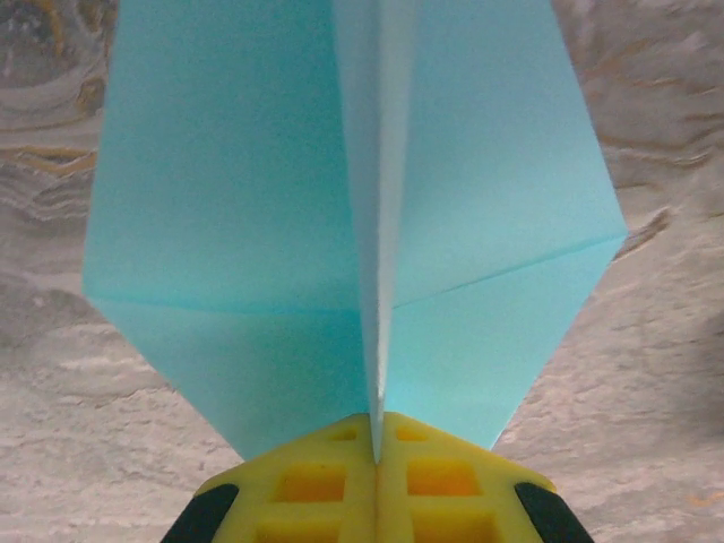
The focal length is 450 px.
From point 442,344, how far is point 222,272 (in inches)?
2.27

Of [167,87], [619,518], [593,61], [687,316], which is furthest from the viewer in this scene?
[619,518]

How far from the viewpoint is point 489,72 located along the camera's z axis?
113 mm

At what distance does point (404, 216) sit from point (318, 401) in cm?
5.1

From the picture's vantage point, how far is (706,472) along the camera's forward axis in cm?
17.0

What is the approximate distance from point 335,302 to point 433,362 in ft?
0.10

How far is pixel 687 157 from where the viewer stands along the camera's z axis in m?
0.13

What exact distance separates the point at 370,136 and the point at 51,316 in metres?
0.10

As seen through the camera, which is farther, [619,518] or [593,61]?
[619,518]

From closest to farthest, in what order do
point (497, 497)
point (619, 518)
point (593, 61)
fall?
point (497, 497) < point (593, 61) < point (619, 518)

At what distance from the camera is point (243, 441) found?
115 mm

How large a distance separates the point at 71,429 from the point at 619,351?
0.577 ft

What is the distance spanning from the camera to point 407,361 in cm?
11.2

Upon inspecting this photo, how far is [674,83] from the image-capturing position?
12.7cm

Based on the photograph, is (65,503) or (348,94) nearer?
(348,94)

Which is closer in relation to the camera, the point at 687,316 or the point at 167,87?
the point at 167,87

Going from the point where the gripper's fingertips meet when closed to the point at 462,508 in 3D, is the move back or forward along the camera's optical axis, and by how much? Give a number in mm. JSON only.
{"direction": "back", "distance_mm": 34}

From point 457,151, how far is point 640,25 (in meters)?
0.07

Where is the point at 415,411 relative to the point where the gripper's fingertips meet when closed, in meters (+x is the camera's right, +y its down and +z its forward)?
(0.011, 0.001, 0.022)

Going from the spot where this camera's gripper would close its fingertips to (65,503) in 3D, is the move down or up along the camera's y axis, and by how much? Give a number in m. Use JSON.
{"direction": "down", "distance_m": 0.037}

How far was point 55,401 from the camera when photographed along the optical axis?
0.13 m

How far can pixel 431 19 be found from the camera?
109 mm

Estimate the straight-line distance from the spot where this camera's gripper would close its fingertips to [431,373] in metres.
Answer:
0.03

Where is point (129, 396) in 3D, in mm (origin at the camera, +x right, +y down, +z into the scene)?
(-71, 37, 131)

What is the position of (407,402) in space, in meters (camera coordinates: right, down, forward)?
(0.010, 0.033, 0.114)

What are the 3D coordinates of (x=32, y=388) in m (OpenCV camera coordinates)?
(-0.096, 0.033, 0.126)

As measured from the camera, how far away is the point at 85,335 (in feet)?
0.41
